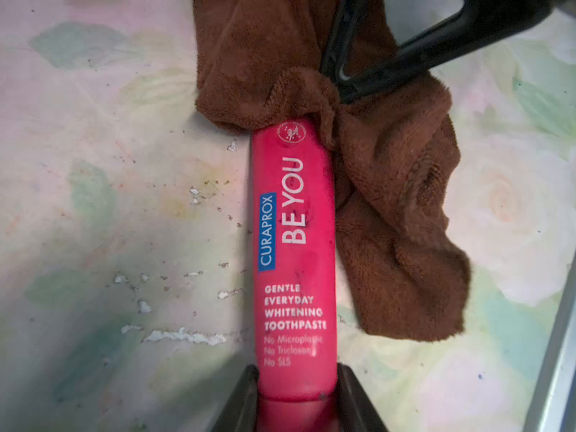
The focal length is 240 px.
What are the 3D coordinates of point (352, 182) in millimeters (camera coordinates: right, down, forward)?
(29, -14, 108)

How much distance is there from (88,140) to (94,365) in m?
0.09

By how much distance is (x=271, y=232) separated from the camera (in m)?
0.09

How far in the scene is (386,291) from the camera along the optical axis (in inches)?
4.01

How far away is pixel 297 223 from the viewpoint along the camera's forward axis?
9.2 cm

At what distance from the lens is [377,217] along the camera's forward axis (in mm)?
104

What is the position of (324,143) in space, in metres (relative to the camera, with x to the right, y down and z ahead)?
(0.016, -0.029, 0.103)

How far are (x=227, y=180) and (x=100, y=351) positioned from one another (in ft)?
0.27

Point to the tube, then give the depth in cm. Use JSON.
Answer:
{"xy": [296, 243], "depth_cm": 8.9}

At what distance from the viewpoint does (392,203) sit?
0.311ft

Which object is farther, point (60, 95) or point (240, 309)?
point (60, 95)

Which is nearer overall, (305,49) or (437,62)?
(437,62)

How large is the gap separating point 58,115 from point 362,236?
0.15 meters

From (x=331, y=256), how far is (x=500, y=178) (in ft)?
0.39

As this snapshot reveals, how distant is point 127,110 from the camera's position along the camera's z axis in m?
0.13

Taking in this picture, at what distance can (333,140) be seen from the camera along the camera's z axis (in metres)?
0.10

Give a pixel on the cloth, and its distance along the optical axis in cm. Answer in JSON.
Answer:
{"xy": [390, 194], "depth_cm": 9.5}

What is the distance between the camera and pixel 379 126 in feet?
0.35
